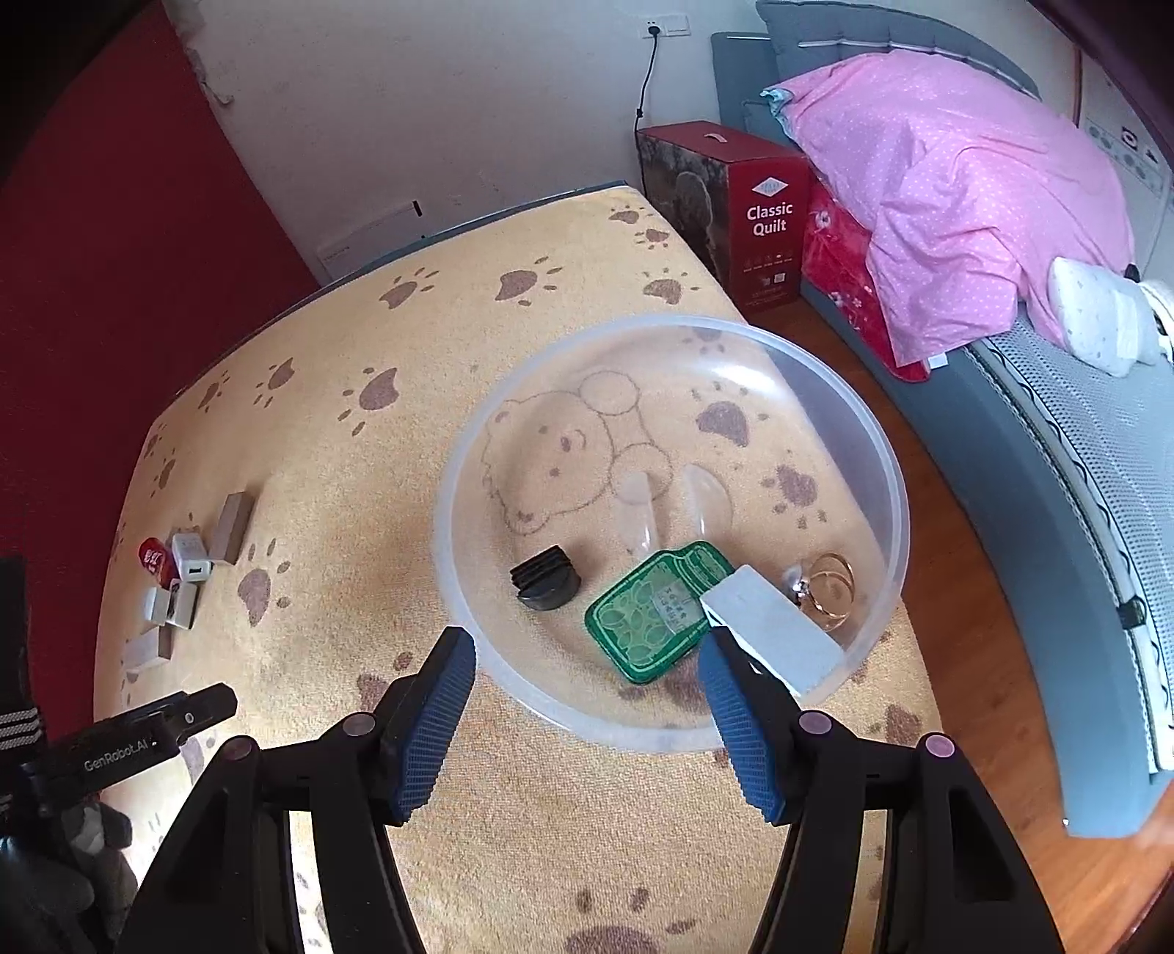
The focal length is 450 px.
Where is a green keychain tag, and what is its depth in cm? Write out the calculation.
Position in the image: (650, 617)
Edges: (608, 654), (725, 557)
Span in pixels = √((725 - 608)² + (654 - 557)²) = 152 px
Actual span ≈ 6.5 cm
Depth = focal length · actual span / span in pixels = 450 · 6.5 / 152 = 19.2 cm
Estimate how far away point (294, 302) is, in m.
1.085
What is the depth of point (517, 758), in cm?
18.7
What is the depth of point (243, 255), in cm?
81.3
